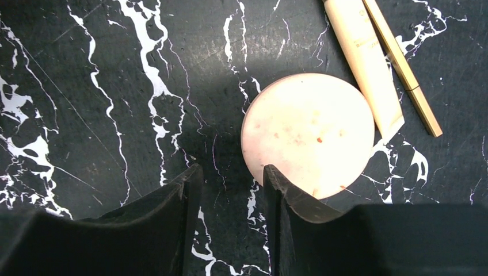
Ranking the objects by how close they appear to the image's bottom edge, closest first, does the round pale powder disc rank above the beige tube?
yes
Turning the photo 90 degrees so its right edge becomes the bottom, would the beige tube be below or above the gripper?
below
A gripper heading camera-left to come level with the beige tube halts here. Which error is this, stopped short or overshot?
overshot
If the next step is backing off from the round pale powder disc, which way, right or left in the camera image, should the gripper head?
left
